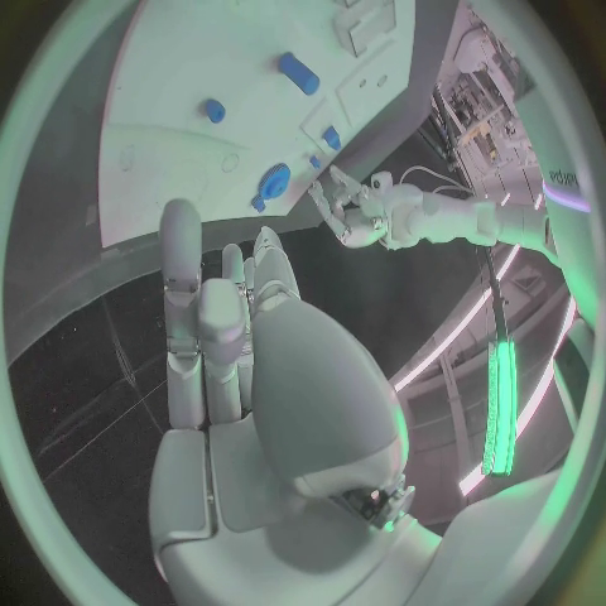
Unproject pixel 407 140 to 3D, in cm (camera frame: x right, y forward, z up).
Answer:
(47.4, 52.0, 55.9)

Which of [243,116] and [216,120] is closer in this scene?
[216,120]

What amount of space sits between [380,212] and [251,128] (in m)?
0.250

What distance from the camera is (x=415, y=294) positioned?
3.121 ft

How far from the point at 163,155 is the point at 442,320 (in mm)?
1446

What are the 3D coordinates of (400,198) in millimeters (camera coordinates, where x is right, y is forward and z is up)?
(204, 277, 163)

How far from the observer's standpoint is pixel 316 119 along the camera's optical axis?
0.191m

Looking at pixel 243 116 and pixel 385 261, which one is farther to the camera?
pixel 385 261

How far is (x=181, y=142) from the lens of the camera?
10.9 cm

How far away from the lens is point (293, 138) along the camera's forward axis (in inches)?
8.13

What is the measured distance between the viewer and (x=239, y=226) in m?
0.324

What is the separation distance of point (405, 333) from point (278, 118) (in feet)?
3.972

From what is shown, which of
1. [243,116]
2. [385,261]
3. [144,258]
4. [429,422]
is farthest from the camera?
[429,422]

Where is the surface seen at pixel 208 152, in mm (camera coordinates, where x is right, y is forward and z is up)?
(-94, 141, 129)

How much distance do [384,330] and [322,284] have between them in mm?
487

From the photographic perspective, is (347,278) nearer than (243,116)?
No

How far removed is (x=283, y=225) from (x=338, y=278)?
62.5 centimetres

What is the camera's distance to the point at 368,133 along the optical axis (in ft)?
1.026

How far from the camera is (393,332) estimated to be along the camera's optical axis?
3.434 ft

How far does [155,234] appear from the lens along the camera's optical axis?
17.4cm

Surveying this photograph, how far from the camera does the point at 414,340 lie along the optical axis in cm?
102.7

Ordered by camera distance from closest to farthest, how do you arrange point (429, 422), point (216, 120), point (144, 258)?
point (216, 120)
point (144, 258)
point (429, 422)

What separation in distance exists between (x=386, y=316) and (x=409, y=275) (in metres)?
0.256
